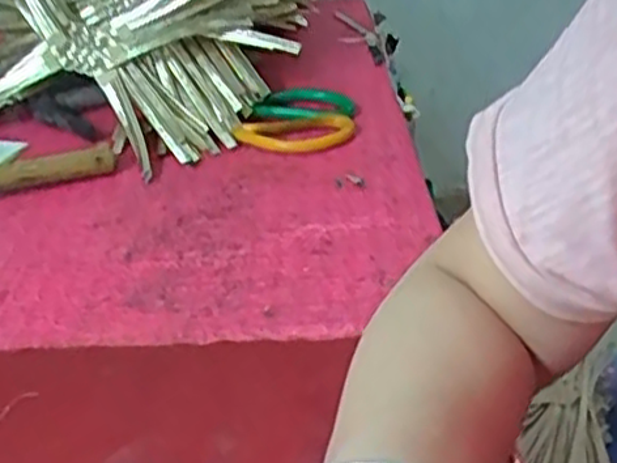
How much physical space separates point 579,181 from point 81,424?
0.260m

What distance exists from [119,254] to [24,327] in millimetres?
84

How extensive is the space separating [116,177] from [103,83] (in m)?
0.087

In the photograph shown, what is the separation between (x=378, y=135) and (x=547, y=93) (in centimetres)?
39.4

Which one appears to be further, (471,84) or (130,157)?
(471,84)

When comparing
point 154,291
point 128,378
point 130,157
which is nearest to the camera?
point 128,378

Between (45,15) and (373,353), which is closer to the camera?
(373,353)

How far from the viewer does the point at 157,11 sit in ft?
2.293

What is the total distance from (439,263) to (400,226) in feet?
0.733

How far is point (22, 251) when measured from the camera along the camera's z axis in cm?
58.4

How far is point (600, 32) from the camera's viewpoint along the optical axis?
0.276 meters

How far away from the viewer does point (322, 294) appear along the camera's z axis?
519 mm

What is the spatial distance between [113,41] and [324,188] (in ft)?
0.701

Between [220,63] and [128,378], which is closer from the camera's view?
[128,378]

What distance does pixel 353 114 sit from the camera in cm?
70.7

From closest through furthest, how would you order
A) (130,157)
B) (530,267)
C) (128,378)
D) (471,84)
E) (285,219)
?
(530,267) < (128,378) < (285,219) < (130,157) < (471,84)

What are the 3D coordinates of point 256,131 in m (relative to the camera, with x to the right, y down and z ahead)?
(-0.042, -0.082, 0.695)

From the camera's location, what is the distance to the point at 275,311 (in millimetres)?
505

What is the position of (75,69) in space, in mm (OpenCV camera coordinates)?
(-183, -127, 677)

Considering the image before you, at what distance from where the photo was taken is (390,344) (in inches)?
12.33

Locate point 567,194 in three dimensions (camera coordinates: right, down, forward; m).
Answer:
(0.089, -0.013, 0.287)

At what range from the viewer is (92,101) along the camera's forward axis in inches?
28.80

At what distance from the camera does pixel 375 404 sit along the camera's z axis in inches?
10.80
